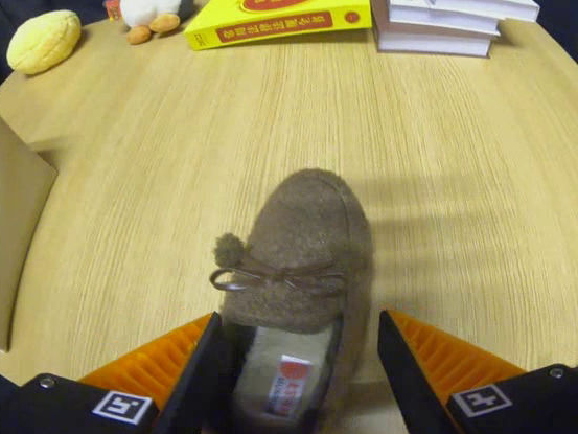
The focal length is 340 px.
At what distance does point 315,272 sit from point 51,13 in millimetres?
765

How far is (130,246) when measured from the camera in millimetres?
292

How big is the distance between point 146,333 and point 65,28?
0.653 m

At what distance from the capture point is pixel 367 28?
1.332ft

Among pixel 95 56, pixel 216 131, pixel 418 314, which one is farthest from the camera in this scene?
pixel 95 56

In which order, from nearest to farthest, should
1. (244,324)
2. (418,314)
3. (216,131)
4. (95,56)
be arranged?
(244,324), (418,314), (216,131), (95,56)

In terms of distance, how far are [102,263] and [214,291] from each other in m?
0.118

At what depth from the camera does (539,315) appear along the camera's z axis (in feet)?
0.679

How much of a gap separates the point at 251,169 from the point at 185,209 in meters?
0.075

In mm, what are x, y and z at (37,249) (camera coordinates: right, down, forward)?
(-276, 50, 303)

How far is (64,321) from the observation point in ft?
0.849

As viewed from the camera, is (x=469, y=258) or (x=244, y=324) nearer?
(x=244, y=324)

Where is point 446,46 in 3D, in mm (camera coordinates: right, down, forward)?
(204, -245, 354)

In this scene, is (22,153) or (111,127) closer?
(22,153)

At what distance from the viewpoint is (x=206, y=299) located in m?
0.257

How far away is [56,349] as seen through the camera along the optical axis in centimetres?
24.5

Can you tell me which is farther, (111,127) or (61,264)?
(111,127)

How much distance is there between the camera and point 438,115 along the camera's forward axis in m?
0.316

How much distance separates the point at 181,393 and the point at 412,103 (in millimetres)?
353

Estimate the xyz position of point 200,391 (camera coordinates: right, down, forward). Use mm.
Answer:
(-32, 73, 106)

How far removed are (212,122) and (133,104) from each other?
0.140 m

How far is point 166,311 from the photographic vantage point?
10.08 inches

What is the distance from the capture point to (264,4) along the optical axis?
1.282 ft
